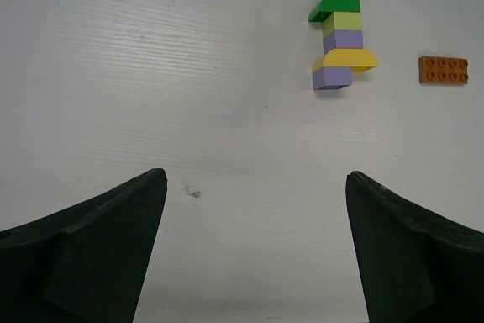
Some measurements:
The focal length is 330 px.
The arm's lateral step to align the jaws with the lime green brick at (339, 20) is 7.9 centimeters to the right.
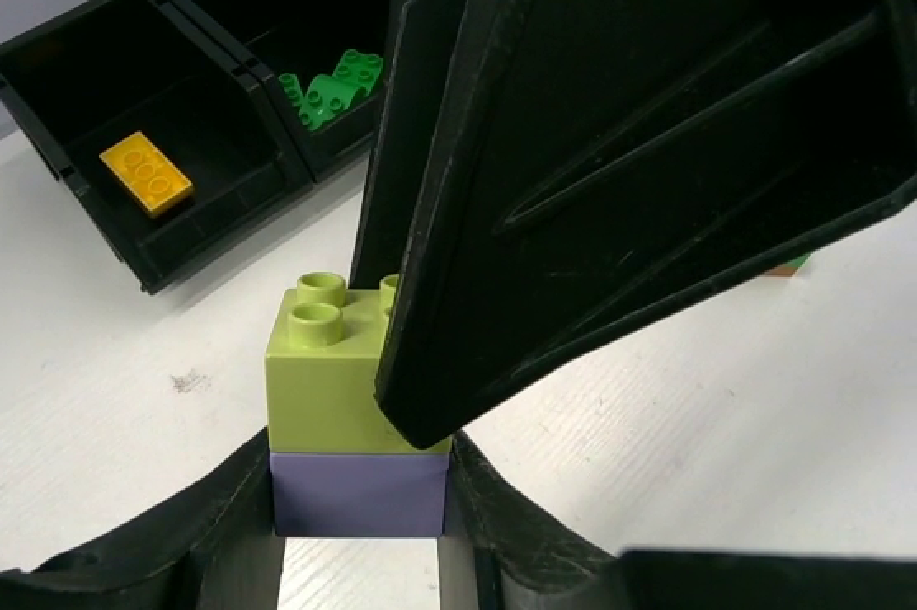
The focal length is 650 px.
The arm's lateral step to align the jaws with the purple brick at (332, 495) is 0.4 centimeters to the left.
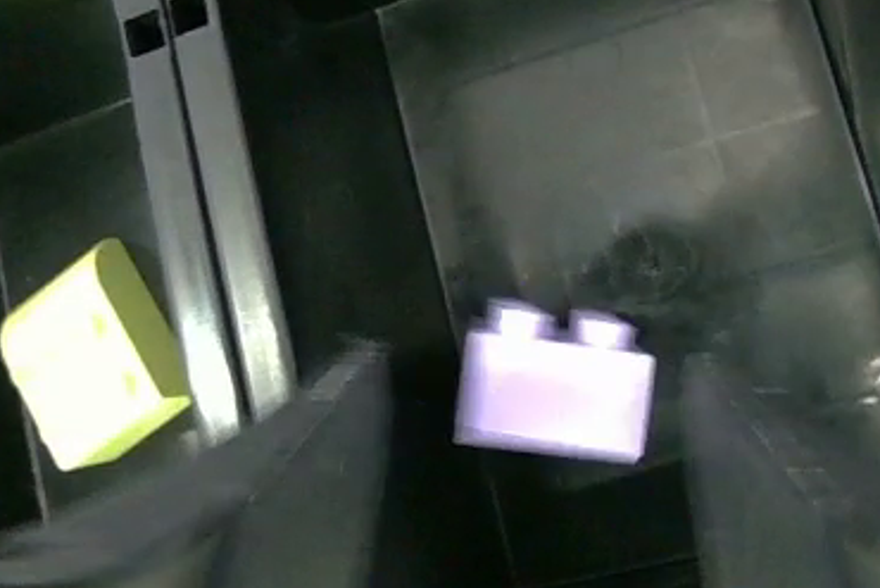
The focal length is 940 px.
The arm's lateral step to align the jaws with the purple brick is 0.2 centimeters to the right.
